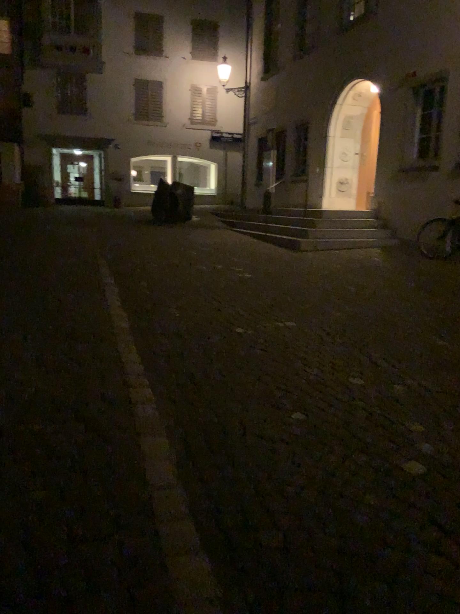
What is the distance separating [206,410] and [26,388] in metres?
1.08

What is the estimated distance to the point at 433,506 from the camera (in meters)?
2.14

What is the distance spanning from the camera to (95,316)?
15.0 ft

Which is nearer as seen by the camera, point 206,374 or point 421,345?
point 206,374

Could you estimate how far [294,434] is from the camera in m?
2.73

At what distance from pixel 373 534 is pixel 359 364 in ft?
6.36

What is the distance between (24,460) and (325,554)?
54.2 inches

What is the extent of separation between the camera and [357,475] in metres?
2.37

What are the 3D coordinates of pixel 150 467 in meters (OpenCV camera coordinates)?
(-0.36, 0.76, 2.33)

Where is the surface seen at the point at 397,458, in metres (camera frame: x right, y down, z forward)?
(0.83, 0.78, 2.52)

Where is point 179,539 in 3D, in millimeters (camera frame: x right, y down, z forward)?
(-185, 894, 1908)

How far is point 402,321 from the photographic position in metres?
4.91

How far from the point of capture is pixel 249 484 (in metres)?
2.27

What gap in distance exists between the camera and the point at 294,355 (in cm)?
393

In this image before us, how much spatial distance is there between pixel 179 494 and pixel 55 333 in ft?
7.68

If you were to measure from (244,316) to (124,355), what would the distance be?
144 cm

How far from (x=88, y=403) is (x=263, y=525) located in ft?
4.45

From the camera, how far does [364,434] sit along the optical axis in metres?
2.75

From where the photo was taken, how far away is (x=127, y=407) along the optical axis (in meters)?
2.91
